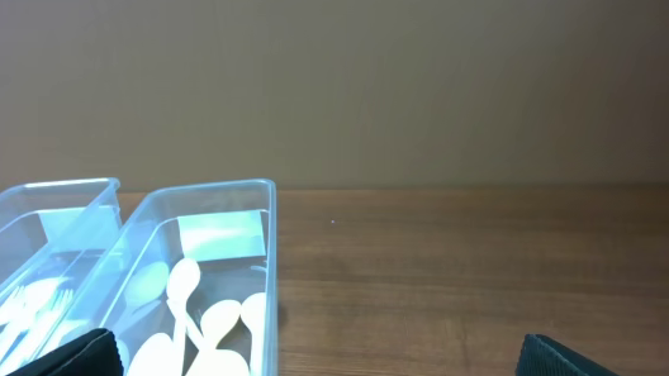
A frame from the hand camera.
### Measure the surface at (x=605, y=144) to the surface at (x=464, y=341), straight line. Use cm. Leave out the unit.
41

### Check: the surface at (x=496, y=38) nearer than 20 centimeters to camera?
no

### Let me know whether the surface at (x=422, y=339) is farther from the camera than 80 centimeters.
no

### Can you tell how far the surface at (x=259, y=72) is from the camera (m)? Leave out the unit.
0.58

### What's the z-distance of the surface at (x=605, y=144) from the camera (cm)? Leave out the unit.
58

